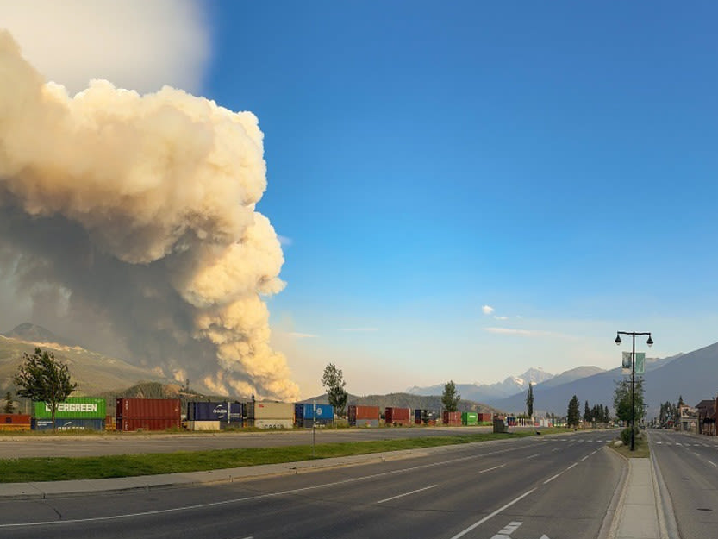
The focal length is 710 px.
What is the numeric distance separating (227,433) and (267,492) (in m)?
51.9

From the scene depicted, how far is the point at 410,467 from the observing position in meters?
34.9

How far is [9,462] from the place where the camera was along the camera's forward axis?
24.6 meters

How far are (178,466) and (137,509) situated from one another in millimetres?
10037

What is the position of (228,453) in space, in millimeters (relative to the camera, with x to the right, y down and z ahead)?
(-6458, 9081, 35042)

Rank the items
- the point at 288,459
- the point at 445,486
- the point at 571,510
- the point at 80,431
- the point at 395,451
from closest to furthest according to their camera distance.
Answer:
the point at 571,510 < the point at 445,486 < the point at 288,459 < the point at 395,451 < the point at 80,431

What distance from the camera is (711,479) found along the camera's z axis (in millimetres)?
33703

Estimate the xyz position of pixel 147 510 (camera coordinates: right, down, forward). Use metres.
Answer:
(-5.27, 6.03, 17.57)

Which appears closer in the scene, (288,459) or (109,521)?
(109,521)

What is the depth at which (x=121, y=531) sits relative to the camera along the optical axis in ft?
47.5

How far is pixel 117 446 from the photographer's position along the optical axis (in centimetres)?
4286

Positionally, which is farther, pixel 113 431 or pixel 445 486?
pixel 113 431

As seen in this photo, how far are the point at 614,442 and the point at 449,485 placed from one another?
49790mm

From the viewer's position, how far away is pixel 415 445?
52.1 meters

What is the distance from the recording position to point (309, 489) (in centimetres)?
2380

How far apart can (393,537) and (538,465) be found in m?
25.8

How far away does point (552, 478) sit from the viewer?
30767 mm

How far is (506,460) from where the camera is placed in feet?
137

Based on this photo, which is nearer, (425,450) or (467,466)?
(467,466)

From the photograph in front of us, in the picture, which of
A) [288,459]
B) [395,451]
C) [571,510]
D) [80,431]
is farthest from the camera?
[80,431]

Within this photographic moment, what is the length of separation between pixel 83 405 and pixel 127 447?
35491 millimetres

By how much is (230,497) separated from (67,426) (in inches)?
2303

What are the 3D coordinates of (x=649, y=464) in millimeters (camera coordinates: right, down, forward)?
(15180, 10250, 39172)
